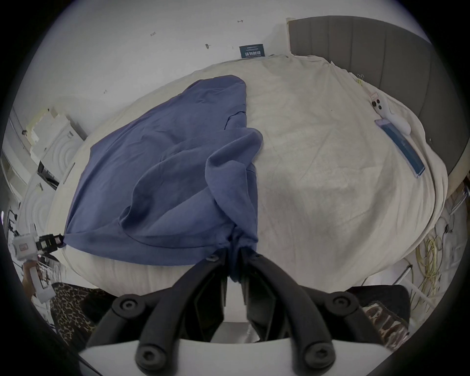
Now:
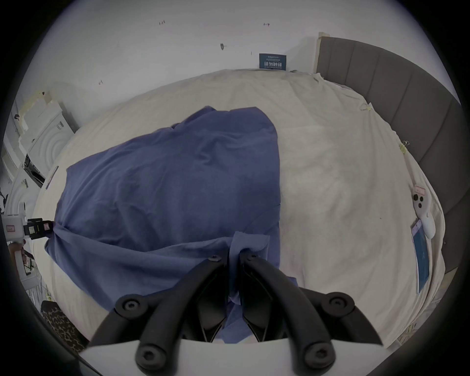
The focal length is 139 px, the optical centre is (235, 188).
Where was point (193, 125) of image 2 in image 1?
[193, 89]
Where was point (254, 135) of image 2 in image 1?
[230, 86]
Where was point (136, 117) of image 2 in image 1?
[148, 103]
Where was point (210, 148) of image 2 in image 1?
[204, 96]
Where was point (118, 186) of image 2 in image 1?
[143, 130]
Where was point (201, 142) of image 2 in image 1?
[198, 95]
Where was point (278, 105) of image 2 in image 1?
[249, 73]
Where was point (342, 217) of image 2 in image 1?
[291, 106]
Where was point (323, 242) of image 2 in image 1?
[277, 116]
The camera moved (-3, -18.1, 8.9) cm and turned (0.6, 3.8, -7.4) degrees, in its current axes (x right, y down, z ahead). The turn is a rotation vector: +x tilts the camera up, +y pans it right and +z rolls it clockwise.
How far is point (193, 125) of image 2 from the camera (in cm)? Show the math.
Same point in image 1: (193, 89)
Lens distortion: too large to triangulate
Estimated depth ≈ 22.7 cm
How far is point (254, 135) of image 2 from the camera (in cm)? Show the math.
Same point in image 1: (230, 86)
Lens distortion: too large to triangulate
Estimated depth ≈ 21.7 cm
